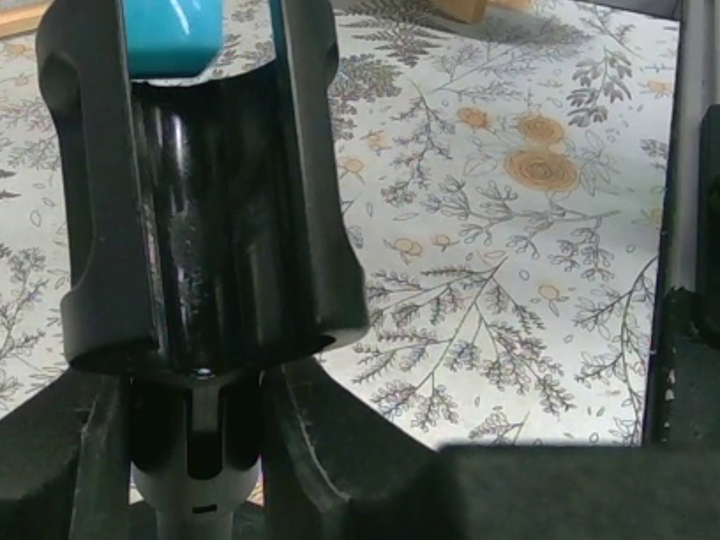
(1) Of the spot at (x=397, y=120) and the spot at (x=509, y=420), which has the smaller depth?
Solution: spot at (x=509, y=420)
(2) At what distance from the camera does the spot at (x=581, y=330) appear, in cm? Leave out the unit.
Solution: 36
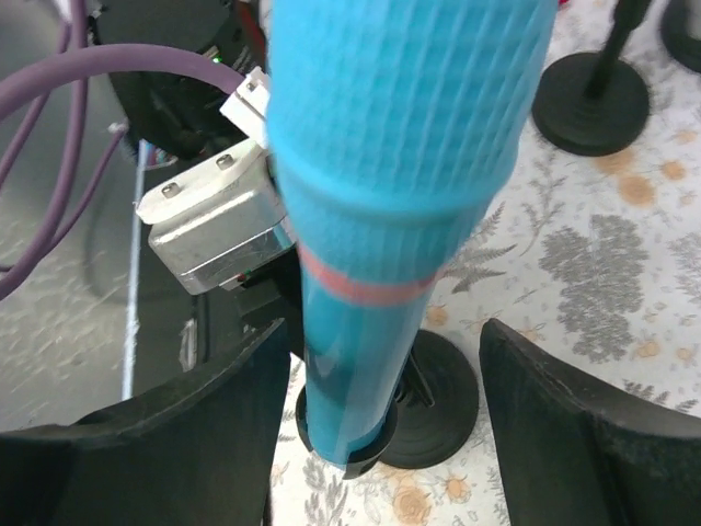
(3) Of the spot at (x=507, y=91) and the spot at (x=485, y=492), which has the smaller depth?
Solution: spot at (x=507, y=91)
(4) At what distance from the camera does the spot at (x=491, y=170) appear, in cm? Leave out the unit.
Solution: 7
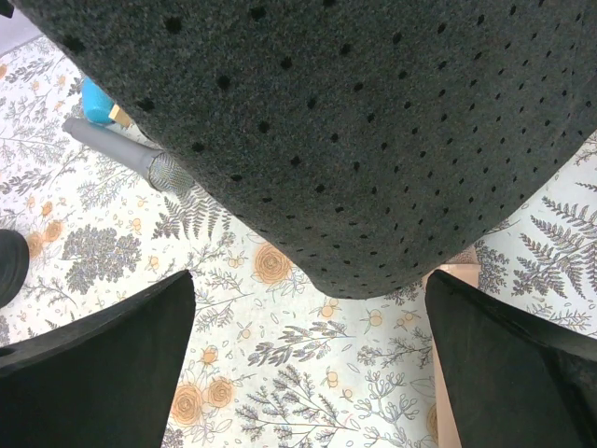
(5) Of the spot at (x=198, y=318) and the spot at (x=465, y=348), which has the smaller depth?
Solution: spot at (x=465, y=348)
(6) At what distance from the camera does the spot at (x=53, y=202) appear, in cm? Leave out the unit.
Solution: 57
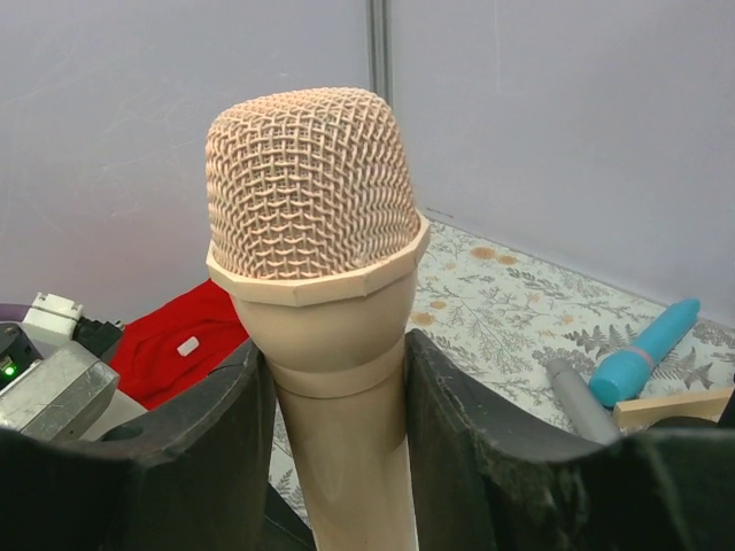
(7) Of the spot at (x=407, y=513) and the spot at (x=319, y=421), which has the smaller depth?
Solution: spot at (x=319, y=421)
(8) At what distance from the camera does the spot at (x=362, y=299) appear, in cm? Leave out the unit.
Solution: 10
